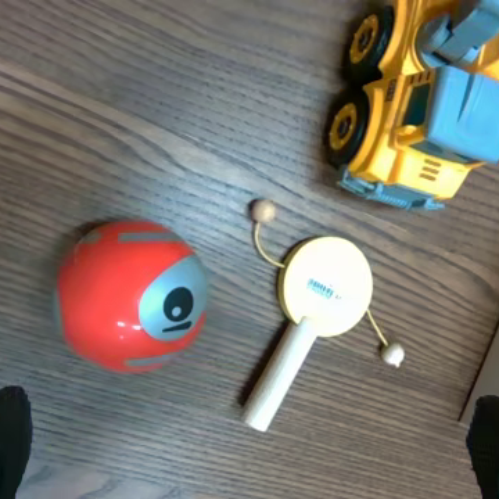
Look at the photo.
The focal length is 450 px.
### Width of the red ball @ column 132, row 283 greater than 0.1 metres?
no

